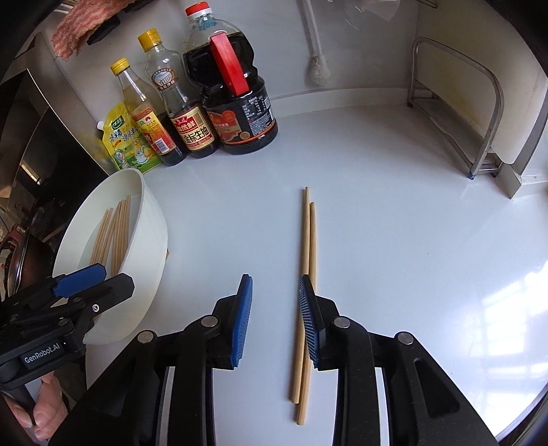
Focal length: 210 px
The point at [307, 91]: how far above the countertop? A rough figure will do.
about 0.04m
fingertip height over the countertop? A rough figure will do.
about 0.07m
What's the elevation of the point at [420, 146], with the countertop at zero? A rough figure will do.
about 0.00m
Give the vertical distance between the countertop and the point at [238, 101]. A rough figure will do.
about 0.09m
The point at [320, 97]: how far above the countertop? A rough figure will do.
about 0.03m
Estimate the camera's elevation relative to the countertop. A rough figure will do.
about 0.20m
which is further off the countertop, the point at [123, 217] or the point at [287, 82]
the point at [287, 82]
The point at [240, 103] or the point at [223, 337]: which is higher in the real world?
the point at [223, 337]
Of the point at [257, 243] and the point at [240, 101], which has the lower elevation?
the point at [257, 243]
